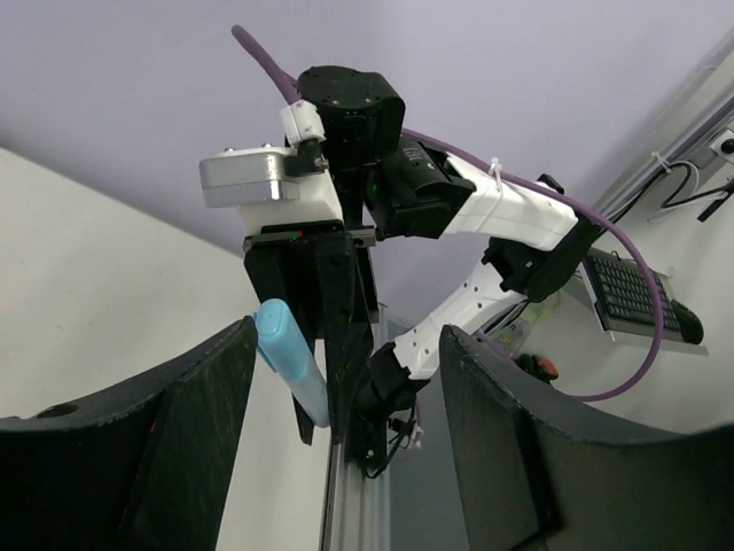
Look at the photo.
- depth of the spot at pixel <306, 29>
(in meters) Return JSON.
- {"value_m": 0.674}
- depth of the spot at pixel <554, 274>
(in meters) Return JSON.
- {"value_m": 0.528}
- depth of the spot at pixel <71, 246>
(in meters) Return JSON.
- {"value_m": 0.677}
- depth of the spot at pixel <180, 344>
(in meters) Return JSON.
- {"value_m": 0.656}
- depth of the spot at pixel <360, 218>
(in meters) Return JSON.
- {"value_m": 0.329}
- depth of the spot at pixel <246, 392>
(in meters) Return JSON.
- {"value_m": 0.139}
